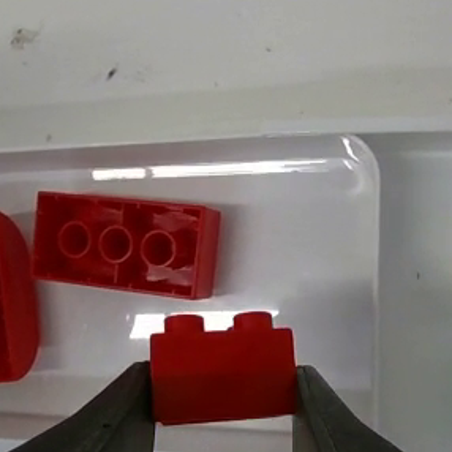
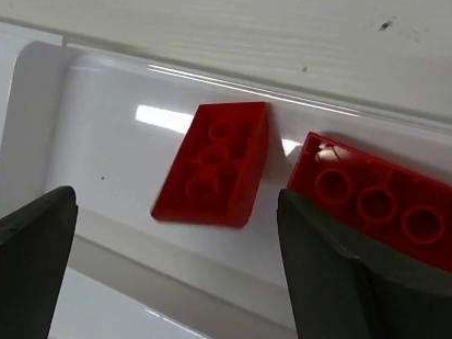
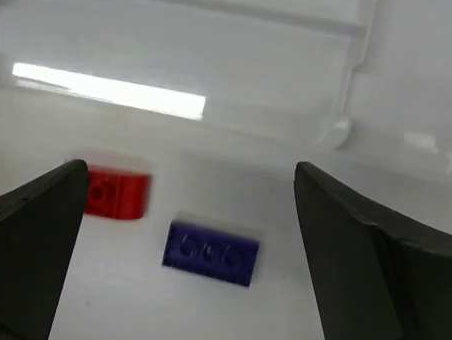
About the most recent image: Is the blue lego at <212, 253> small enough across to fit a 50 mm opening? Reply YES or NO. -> YES
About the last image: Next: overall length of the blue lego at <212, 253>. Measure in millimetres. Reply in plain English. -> That's around 63 mm.
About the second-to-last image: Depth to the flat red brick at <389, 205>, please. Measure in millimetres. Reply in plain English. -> It's 150 mm away.
